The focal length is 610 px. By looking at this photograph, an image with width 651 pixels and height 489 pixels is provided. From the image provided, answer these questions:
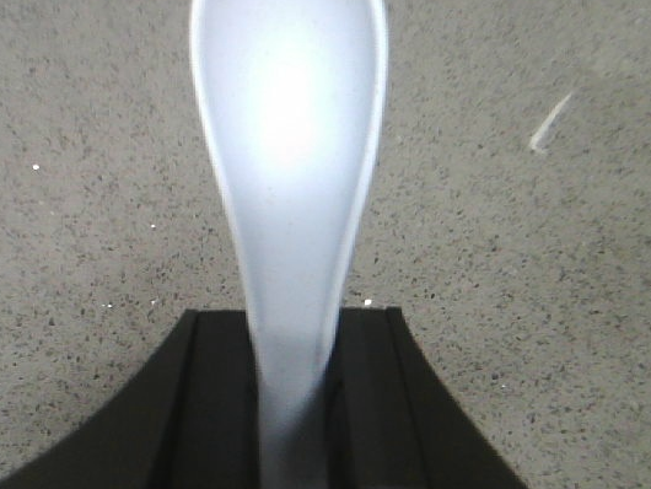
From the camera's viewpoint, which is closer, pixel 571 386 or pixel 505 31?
pixel 571 386

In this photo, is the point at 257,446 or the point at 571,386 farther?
the point at 571,386

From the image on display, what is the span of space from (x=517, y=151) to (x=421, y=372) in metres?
0.310

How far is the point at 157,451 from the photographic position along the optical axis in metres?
0.072

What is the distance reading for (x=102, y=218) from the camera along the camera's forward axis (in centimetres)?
33.6

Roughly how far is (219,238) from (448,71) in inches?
7.28

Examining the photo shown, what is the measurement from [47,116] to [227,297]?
0.520 ft

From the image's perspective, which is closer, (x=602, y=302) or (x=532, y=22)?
(x=602, y=302)

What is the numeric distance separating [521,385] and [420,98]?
0.584 feet

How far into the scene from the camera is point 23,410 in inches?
11.81

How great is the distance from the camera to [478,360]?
0.330 m

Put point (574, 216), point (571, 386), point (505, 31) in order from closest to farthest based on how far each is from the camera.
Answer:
1. point (571, 386)
2. point (574, 216)
3. point (505, 31)

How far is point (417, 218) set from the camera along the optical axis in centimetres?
35.5

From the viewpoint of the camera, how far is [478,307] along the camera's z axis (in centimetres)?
34.0

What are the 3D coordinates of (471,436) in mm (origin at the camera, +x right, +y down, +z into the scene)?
(18, 24, 81)

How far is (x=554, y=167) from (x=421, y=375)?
12.37 inches

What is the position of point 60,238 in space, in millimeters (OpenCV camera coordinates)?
(-146, -3, 330)

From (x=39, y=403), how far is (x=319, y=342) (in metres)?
0.253

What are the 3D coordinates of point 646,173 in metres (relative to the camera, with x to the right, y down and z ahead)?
(0.192, -0.043, 0.378)

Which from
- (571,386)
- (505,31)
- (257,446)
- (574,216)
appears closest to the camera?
(257,446)

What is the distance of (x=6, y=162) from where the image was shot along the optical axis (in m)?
0.342

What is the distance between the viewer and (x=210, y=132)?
99mm

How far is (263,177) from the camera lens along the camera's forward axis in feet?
0.325
